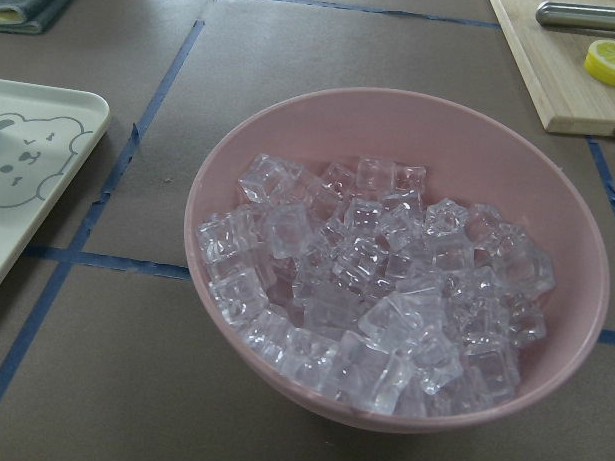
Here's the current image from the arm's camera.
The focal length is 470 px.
Question: I want to know how far pixel (156, 383) is from the camera. Answer in a sentence.
Answer: Along the camera's viewing axis, pixel (156, 383) is 27 centimetres out.

Question: I want to know how far pixel (140, 94) is from the camera. Answer in a sentence.
Answer: Along the camera's viewing axis, pixel (140, 94) is 43 centimetres out.

Question: I want to know how far pixel (132, 373) is from the camera. Answer in a sentence.
Answer: Along the camera's viewing axis, pixel (132, 373) is 27 centimetres out.

Question: I want to know how far pixel (263, 339) is from the camera. Answer in a sentence.
Answer: Along the camera's viewing axis, pixel (263, 339) is 20 centimetres out.

Question: I want to know how far pixel (536, 45) is from the camera. Answer in a sentence.
Answer: Along the camera's viewing axis, pixel (536, 45) is 49 centimetres out.

